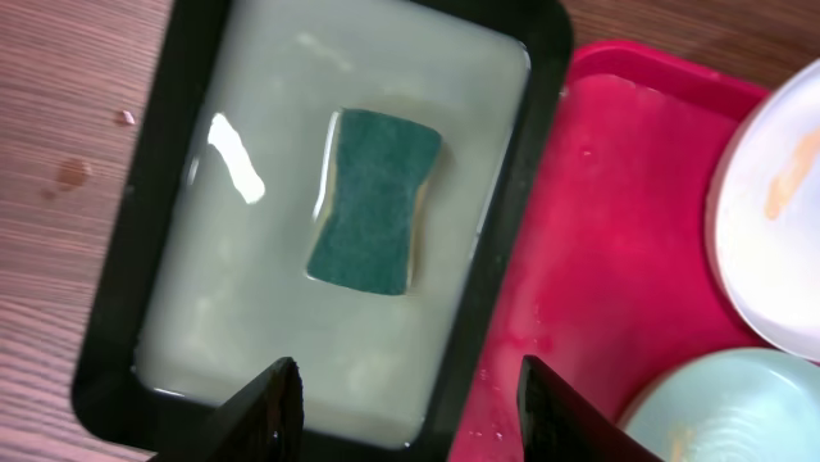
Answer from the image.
Is the tool tip closer to the small black-rimmed tray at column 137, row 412 or the green sponge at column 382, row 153?
Answer: closer: the green sponge
Please tell me if, in the camera image, the end effector must shift up or down to be aimed at the white plate at column 730, row 411.
Answer: Down, in the image.
Robot, how far forward along the tool axis is the white plate at column 730, row 411 from your fingertips? No need to be exact.
Answer: 112 millimeters or so.
distance left right from fingers to the white plate at column 730, row 411? No need to be exact.
Answer: 201 millimeters to the right, approximately.
